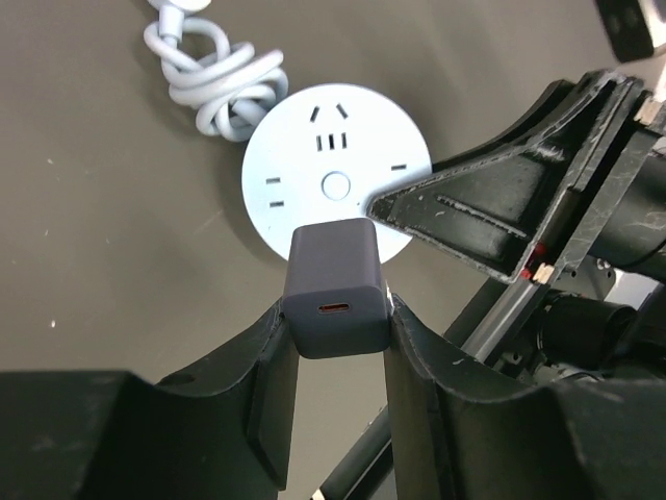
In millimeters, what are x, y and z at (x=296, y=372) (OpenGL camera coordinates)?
(-14, -41, -138)

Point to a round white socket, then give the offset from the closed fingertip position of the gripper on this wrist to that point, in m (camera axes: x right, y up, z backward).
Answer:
(331, 158), offset (-0.005, 0.067, -0.063)

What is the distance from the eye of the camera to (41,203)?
0.198 metres

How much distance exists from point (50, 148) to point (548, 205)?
24.2 cm

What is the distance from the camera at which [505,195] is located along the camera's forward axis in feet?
0.657

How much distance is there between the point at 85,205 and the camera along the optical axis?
0.677 feet

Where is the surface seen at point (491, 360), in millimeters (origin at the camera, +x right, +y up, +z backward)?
(130, -93, -342)

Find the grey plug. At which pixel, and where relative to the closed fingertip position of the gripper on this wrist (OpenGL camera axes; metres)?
(333,269), offset (-0.002, 0.014, 0.035)

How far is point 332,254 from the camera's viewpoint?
0.120 m

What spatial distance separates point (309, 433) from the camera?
10.72 inches

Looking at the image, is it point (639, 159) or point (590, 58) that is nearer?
point (639, 159)

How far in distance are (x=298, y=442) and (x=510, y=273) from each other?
0.175m

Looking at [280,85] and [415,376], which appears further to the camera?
[280,85]

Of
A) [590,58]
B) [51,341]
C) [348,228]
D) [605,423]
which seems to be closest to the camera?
[605,423]

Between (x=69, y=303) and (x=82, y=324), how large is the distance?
0.041 ft

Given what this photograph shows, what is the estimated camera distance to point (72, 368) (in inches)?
8.16

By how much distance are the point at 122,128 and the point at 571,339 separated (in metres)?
0.348

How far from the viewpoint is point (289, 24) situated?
0.250 m

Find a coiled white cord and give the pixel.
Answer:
(221, 82)

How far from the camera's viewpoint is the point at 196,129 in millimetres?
228
